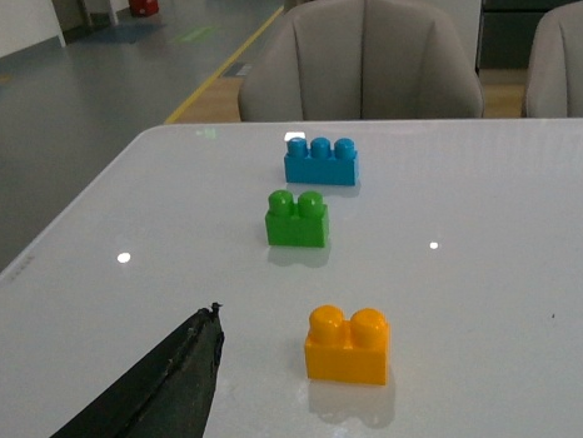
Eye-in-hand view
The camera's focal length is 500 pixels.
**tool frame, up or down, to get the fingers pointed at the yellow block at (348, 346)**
down

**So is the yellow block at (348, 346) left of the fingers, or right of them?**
left

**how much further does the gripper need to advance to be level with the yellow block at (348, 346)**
19.2 centimeters

